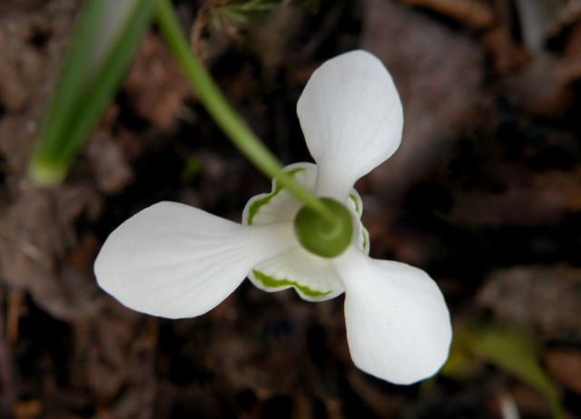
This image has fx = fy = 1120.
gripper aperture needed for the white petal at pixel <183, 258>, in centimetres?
1.3 cm.
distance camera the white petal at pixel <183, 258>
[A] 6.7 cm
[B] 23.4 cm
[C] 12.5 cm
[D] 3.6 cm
C
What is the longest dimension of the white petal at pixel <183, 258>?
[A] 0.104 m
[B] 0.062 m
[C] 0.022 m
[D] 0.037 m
C
